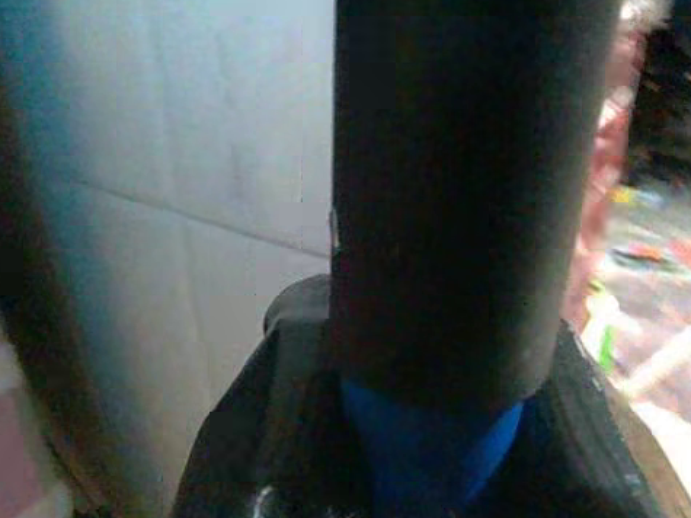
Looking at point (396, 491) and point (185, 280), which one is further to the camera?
point (185, 280)

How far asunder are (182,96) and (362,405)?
0.292m

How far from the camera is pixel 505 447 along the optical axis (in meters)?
0.062

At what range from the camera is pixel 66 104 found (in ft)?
1.284

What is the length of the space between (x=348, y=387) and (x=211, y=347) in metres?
0.362

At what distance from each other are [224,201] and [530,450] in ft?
0.957

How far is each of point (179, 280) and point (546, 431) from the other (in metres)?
0.362

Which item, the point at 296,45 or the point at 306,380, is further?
the point at 296,45

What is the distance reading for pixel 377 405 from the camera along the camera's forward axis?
0.194 ft

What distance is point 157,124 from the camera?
1.129 feet

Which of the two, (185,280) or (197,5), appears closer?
(197,5)

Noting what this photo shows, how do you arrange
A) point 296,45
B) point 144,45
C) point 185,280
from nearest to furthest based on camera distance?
1. point 296,45
2. point 144,45
3. point 185,280

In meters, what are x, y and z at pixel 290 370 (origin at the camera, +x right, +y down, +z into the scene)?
(-0.006, 0.012, 0.066)

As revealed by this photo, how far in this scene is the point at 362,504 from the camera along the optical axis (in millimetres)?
67

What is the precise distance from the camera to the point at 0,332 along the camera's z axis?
42.3 cm

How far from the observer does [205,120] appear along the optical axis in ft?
1.038

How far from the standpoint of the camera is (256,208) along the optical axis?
12.65 inches

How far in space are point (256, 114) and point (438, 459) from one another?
0.254 m

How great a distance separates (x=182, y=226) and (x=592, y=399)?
0.336 m

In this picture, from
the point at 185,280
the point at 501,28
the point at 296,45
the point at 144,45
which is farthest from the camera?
the point at 185,280

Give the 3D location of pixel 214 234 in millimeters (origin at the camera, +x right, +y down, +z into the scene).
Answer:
(-77, -14, 355)

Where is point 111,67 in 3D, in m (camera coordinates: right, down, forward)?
(-0.136, -0.111, 0.349)

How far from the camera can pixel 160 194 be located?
1.217ft
